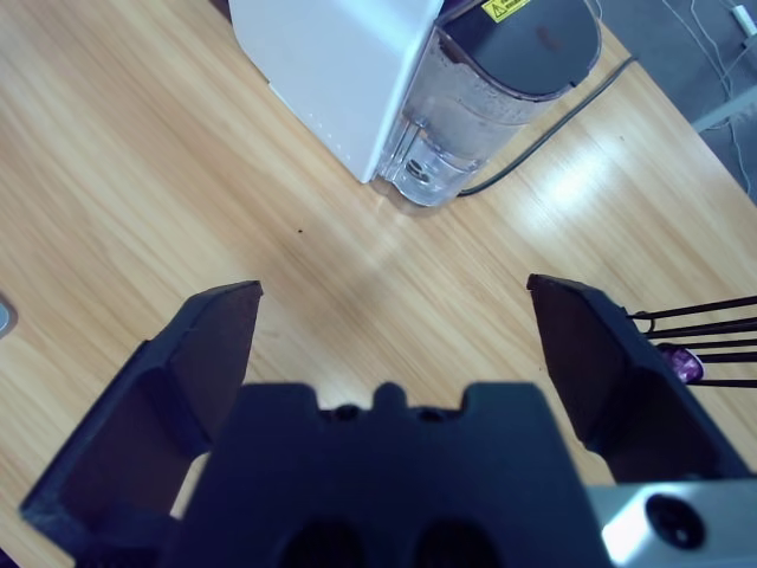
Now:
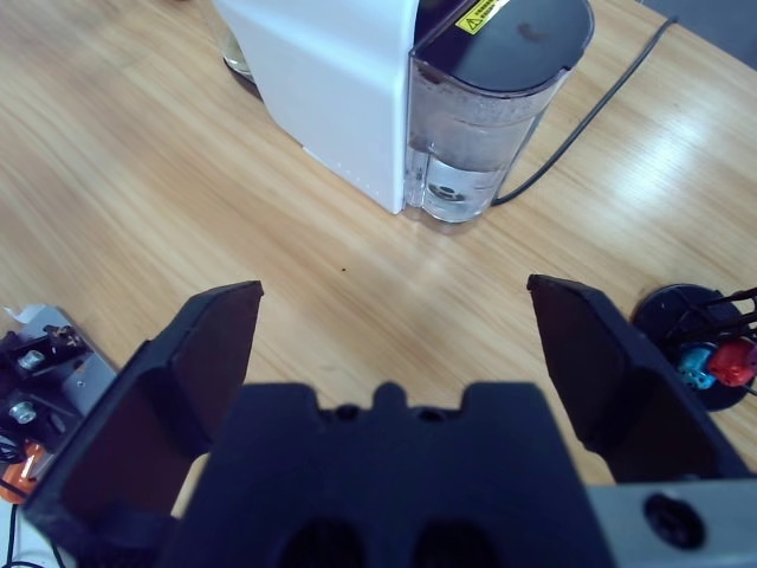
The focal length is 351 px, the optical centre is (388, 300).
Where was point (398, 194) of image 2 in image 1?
[372, 164]
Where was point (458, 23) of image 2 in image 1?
[484, 5]
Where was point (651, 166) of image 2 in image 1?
[591, 188]
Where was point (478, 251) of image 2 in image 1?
[436, 237]
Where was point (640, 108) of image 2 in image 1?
[592, 132]
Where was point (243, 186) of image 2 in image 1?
[190, 112]
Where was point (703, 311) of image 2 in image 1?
hidden
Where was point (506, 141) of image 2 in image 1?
[499, 138]
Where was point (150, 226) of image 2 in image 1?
[65, 136]
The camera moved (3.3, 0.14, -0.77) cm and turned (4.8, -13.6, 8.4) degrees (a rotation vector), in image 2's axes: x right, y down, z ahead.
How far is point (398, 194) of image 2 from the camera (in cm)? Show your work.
Same point in image 1: (372, 164)
Lens distortion: small
Without the rotation = (372, 164) rotated by (-4.8, 13.6, -8.4) degrees = (438, 193)
Disparity in x = 438 − 398 = 40 px
Pixels from centre = 438 − 388 = 50 px
Depth = (focal length × move right − pixels from centre × move ahead) ÷ disparity = (351 × 3.3 − 50 × (-0.77)) ÷ 40 = (1158.3 − (-38.5)) ÷ 40 = 1196.8 ÷ 40 = 29.9 cm
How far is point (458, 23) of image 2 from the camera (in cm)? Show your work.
Same point in image 1: (484, 5)
Lens distortion: small
Without the rotation = (484, 5) rotated by (-4.8, 13.6, -8.4) degrees = (526, 14)
Disparity in x = 526 − 458 = 68 px
Pixels from centre = 526 − 388 = 138 px
Depth = (focal length × move right − pixels from centre × move ahead) ÷ disparity = (351 × 3.3 − 138 × (-0.77)) ÷ 68 = (1158.3 − (-106.26)) ÷ 68 = 1264.56 ÷ 68 = 18.6 cm
